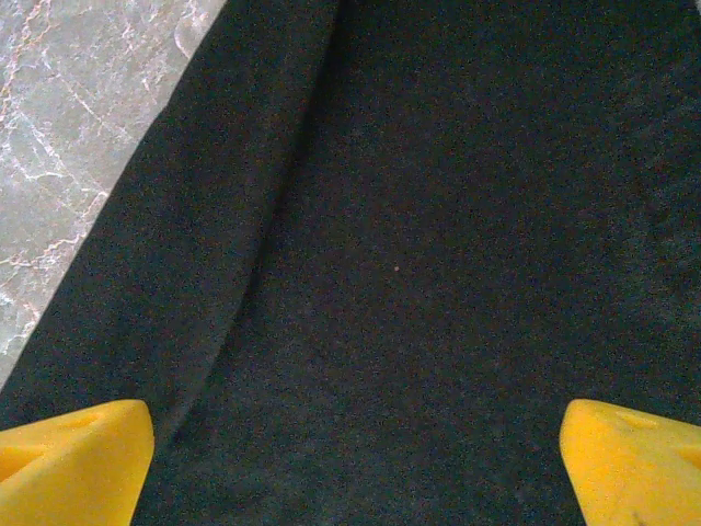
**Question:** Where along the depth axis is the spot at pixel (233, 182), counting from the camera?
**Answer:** Its depth is about 5.4 inches.

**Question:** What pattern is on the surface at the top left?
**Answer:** It has a marble-like pattern of pale veins.

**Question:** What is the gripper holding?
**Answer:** Nothing

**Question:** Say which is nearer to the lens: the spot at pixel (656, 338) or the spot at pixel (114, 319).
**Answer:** The closer one is the spot at pixel (656, 338).

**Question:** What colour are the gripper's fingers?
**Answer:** The gripper's fingers are yellow.

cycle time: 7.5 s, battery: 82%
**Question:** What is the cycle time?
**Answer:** 7.5 s

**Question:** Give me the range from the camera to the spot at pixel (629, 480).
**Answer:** It's roughly 2.8 inches from the lens.

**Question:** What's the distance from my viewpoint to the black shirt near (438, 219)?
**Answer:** Its depth is about 5.0 inches.

